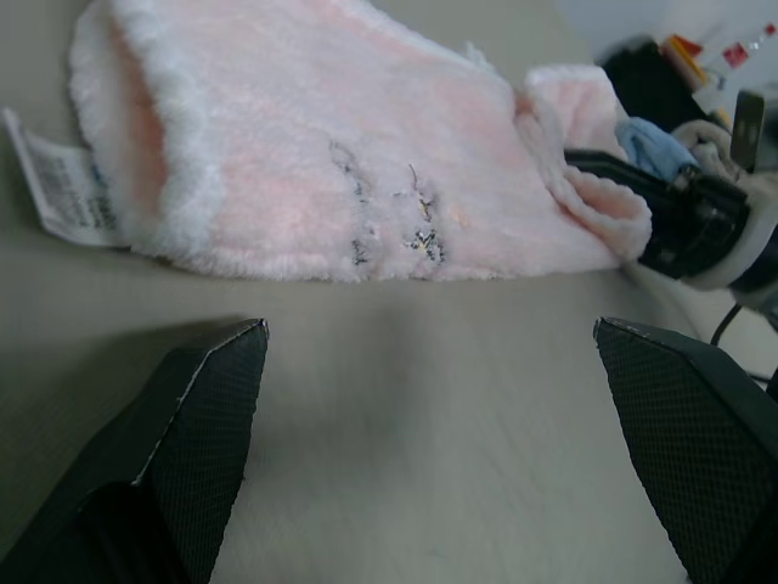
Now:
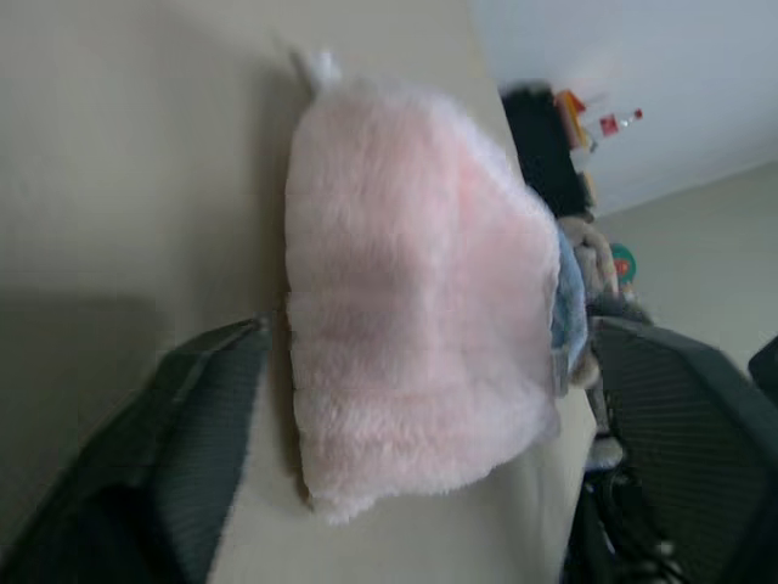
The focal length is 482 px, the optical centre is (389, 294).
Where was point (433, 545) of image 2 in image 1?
[563, 333]
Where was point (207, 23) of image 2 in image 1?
out of view
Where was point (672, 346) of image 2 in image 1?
on the gripper
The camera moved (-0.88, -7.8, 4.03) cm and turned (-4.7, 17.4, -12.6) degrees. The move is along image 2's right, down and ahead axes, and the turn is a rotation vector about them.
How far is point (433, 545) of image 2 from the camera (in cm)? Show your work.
Match in image 1: (563, 333)
Lens distortion: small
With the camera's turn undone = (563, 333) rotated by (4.7, -17.4, 12.6) degrees = (403, 312)
Disparity in y = 312 − 545 = -233 px
Pixels from centre = 312 − 294 = 18 px
Depth = (focal length × move down − pixels from centre × move ahead) / disparity = (482 × (-7.8) − 18 × 4.03) / (-233) = (-3759.6 − 72.54) / (-233) = -3832.14 / (-233) = 16.4 cm
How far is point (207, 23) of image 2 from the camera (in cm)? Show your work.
Match in image 1: out of view, so can't triangulate
Estimated depth ≈ 12.7 cm
